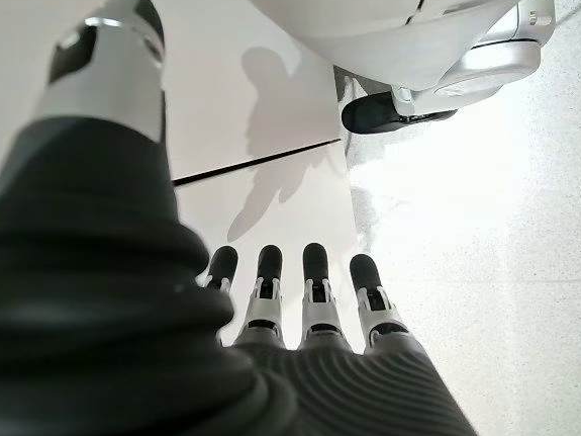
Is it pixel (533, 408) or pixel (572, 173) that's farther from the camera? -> Pixel (533, 408).
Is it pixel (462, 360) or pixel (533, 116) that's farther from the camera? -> Pixel (462, 360).
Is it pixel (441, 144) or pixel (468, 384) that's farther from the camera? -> Pixel (468, 384).
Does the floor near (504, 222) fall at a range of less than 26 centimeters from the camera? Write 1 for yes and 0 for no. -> 0
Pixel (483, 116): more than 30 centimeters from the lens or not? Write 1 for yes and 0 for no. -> 1
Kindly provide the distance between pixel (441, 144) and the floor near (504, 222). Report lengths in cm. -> 17.9 centimeters.
